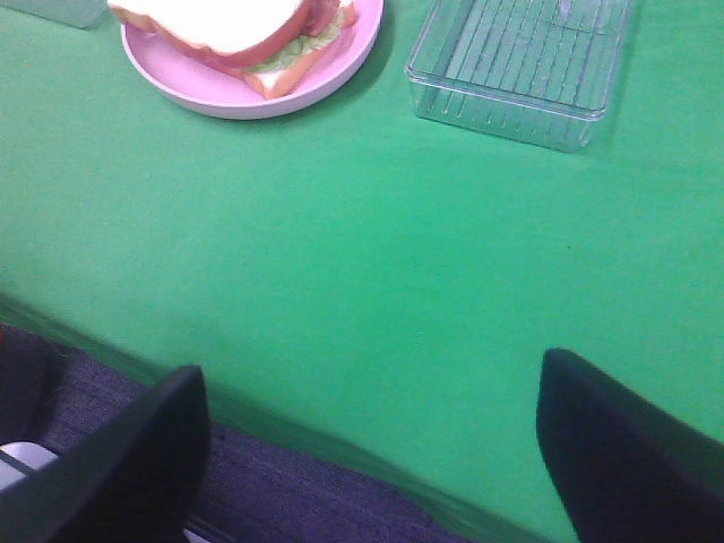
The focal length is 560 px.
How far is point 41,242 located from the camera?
400mm

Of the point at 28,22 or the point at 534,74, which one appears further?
the point at 28,22

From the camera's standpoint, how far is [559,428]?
0.108 meters

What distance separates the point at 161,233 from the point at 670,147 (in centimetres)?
35.9

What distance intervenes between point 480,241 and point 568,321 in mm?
74

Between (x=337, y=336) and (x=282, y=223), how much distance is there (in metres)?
0.092

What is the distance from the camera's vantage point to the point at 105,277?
15.10 inches

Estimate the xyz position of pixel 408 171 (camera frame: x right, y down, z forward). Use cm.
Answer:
(3.3, -5.7, 40.3)

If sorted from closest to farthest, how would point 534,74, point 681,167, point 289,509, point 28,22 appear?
1. point 681,167
2. point 534,74
3. point 28,22
4. point 289,509

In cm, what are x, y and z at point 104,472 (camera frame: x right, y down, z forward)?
(-3.5, 3.0, 7.8)

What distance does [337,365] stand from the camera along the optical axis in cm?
34.5

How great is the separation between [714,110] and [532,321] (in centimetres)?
21.4

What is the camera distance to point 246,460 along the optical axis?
105.0cm

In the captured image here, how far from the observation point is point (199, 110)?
42.0 centimetres

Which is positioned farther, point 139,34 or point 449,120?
point 139,34

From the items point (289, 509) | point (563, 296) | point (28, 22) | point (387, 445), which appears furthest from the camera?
point (289, 509)

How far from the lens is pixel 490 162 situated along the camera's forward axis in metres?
0.402

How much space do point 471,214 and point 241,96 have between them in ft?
0.651

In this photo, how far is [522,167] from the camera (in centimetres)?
39.8

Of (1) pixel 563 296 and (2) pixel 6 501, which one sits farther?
(1) pixel 563 296

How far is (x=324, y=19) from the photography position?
1.434 ft

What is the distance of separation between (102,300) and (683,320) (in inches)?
14.39

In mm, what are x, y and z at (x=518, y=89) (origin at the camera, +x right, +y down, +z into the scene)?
(117, -121, 427)
